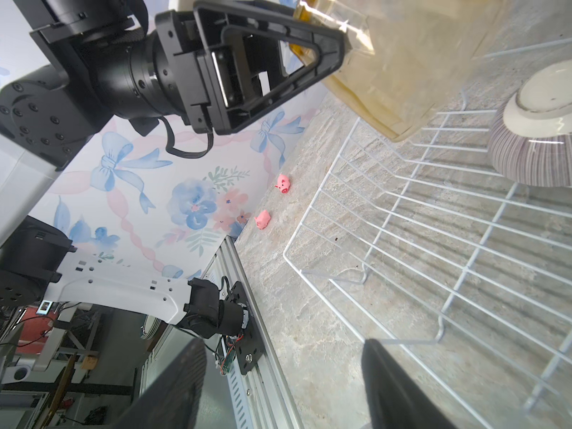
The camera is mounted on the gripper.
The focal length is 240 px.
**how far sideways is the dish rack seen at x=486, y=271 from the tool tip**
The lateral offset of the dish rack seen at x=486, y=271 from the gripper fingertips is 215 millimeters right.

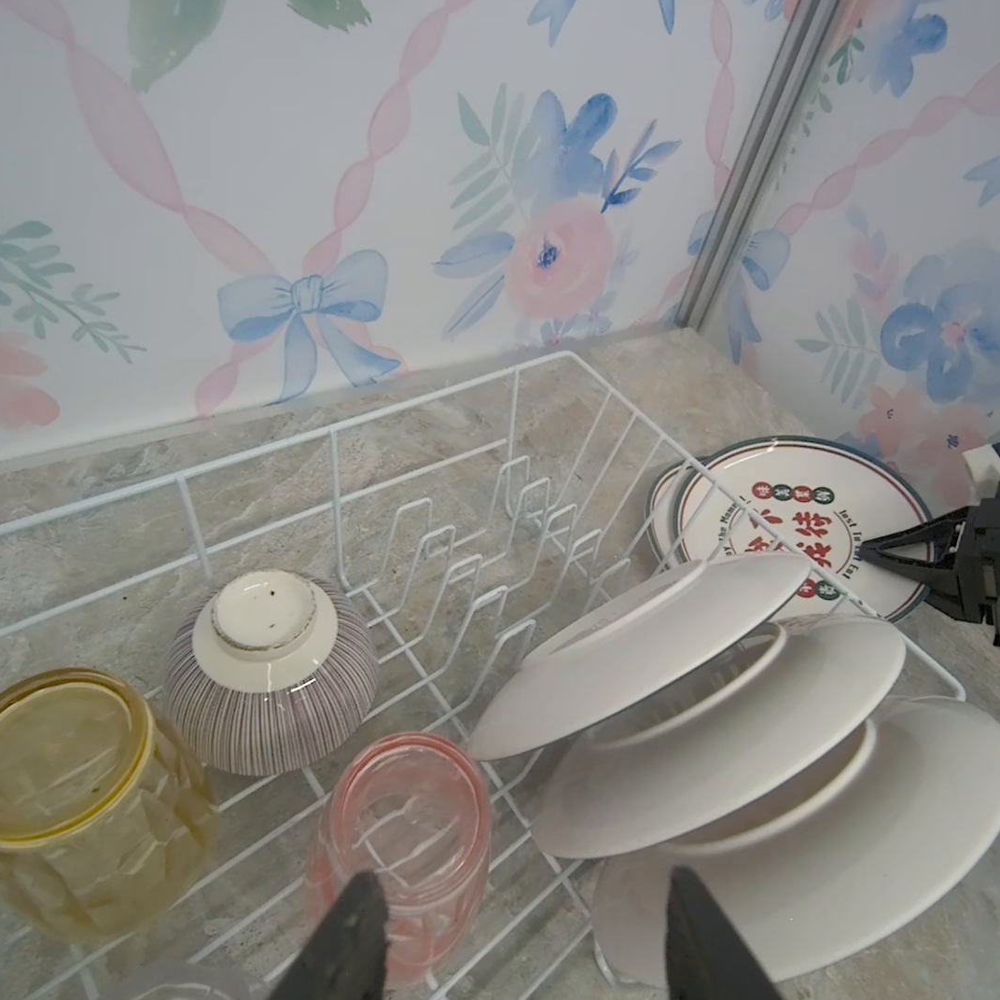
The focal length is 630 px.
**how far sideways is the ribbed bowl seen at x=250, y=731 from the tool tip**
The lateral offset of the ribbed bowl seen at x=250, y=731 from the gripper fingertips is 131 millimeters left.

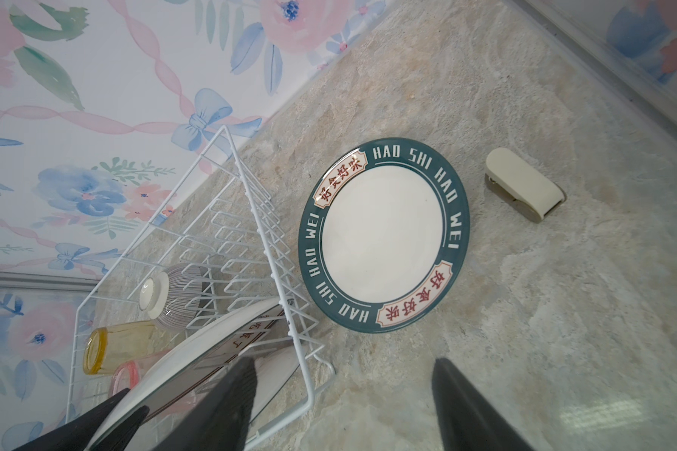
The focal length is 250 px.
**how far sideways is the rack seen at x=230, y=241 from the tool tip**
The lateral offset of the rack seen at x=230, y=241 from the gripper fingertips is 189 millimeters left.

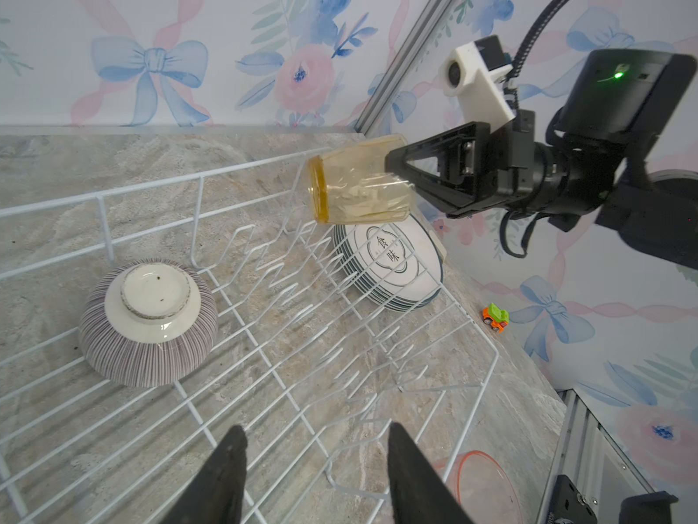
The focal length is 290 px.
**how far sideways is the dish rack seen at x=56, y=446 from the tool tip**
The lateral offset of the dish rack seen at x=56, y=446 from the gripper fingertips is 198 millimeters left.

